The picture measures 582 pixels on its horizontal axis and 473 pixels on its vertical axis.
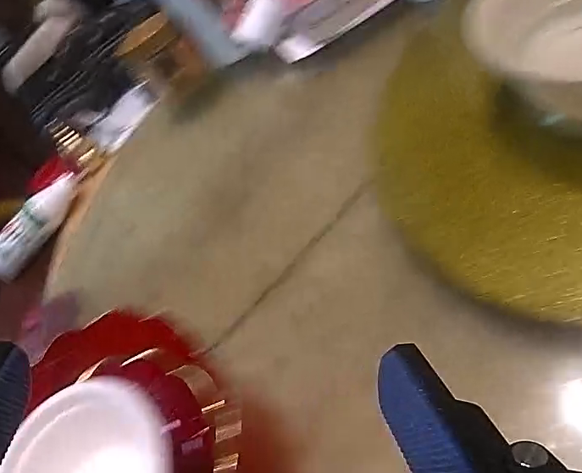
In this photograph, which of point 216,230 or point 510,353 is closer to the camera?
point 510,353

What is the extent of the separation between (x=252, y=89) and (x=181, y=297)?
0.791 feet

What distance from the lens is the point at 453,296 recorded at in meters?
0.278

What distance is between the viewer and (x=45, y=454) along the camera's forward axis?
24.7cm

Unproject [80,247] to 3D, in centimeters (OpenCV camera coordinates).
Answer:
(-21.8, 1.3, 51.1)

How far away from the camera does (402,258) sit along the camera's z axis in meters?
0.311

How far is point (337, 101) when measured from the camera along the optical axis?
0.437 metres

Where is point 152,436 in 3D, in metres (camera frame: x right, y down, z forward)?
(-0.058, 0.088, 0.210)

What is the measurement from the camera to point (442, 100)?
341 millimetres

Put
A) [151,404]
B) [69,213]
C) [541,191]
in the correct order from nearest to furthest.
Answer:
[151,404]
[541,191]
[69,213]

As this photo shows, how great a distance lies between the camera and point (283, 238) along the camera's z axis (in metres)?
0.374

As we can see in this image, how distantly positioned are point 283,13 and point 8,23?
1.384 metres

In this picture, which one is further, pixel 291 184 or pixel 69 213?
pixel 69 213

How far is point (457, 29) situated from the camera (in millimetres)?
375

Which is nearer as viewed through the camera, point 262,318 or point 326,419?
point 326,419

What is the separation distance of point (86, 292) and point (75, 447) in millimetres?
231

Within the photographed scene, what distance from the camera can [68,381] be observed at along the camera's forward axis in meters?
0.294

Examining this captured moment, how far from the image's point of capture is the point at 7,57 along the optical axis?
1.312m

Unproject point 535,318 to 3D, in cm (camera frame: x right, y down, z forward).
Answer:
(11.8, 3.9, 22.9)

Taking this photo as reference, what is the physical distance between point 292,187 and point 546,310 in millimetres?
227

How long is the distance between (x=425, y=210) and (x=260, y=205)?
0.152m

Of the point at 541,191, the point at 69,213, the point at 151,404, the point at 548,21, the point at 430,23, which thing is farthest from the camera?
the point at 69,213

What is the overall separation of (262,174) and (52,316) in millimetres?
230
